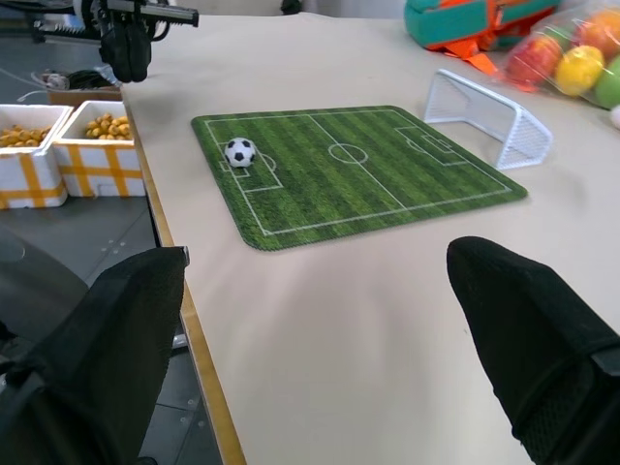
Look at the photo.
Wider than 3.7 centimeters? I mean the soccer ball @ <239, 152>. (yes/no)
No.
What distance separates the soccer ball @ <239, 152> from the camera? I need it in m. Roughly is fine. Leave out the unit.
0.28
